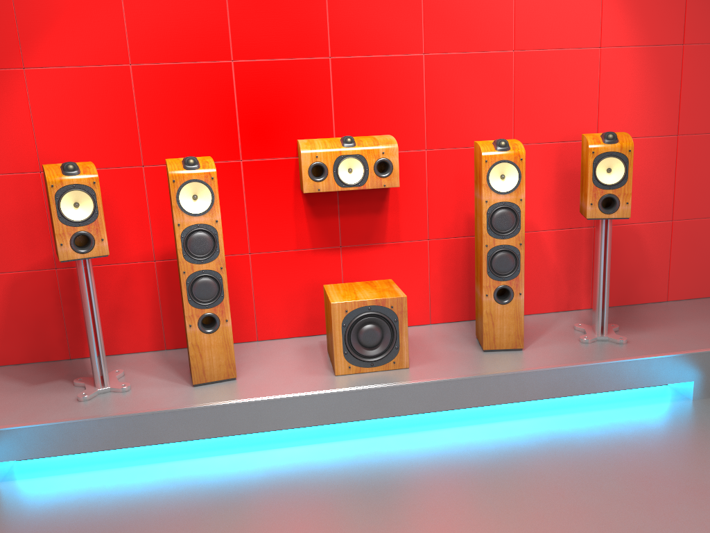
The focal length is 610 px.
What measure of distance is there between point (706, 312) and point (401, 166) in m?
1.96

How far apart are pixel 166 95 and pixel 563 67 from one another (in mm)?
2128

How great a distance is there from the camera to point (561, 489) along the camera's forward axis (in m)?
2.35

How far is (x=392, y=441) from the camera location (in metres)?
2.77

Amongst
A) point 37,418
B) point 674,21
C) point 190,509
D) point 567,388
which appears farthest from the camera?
point 674,21

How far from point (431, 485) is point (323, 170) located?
5.16ft

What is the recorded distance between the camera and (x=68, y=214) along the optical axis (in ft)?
8.63

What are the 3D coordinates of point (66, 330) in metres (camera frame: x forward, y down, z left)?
(3.28, 0.34, 1.54)

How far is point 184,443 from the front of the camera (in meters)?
2.85

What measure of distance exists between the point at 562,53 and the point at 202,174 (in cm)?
207

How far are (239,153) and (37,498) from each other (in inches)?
71.8

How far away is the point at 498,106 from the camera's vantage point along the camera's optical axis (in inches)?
133

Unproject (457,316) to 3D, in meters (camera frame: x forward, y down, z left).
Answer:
(3.60, 0.29, -0.60)

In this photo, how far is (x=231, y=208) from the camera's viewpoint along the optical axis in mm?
3273

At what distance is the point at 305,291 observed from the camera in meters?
3.43

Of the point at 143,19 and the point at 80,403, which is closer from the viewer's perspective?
the point at 80,403

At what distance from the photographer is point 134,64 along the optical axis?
120 inches

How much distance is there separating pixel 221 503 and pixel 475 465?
1036mm

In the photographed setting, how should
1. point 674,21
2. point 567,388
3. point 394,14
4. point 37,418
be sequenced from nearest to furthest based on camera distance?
point 37,418
point 567,388
point 394,14
point 674,21

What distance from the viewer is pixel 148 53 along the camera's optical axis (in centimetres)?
305

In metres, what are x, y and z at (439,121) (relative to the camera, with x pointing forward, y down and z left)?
(3.34, -0.79, -0.46)

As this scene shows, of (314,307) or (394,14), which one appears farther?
(314,307)

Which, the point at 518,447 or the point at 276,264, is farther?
the point at 276,264
